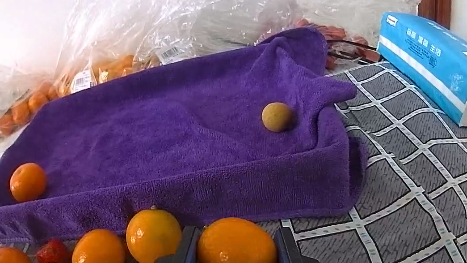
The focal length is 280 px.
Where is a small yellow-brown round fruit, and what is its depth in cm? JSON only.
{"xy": [277, 117], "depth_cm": 21.5}
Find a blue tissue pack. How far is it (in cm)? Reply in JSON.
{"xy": [439, 50], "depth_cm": 18.6}
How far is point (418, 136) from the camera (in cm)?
18.1
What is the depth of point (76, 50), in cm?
36.5
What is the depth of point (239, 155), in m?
0.205
